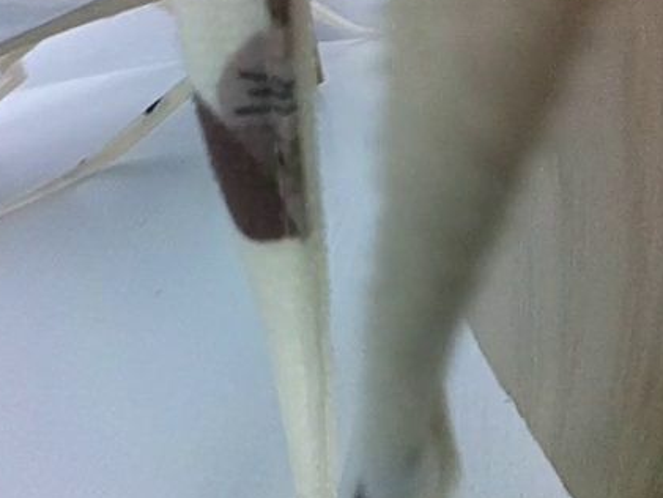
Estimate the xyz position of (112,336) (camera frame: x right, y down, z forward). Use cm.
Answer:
(-7.5, 3.0, 17.4)

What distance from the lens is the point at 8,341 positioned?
179 millimetres

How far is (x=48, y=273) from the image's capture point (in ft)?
0.672

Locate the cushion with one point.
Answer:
(274, 268)

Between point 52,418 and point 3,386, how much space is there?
3.0cm

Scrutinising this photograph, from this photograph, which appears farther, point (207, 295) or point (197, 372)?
point (207, 295)

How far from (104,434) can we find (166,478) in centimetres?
2.7

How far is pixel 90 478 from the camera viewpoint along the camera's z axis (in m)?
0.132

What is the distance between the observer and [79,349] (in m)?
0.171

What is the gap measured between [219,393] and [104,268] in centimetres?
8.4

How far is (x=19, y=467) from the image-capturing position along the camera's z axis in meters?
0.136

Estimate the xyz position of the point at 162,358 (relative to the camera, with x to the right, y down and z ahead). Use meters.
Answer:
(-0.054, 0.035, 0.164)

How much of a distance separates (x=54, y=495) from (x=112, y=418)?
30 millimetres

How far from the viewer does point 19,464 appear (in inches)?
5.39

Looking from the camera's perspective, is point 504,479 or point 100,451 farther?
point 100,451

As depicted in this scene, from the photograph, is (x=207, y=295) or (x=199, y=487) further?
(x=207, y=295)

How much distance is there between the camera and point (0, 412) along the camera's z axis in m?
0.154

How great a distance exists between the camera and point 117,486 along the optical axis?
129mm
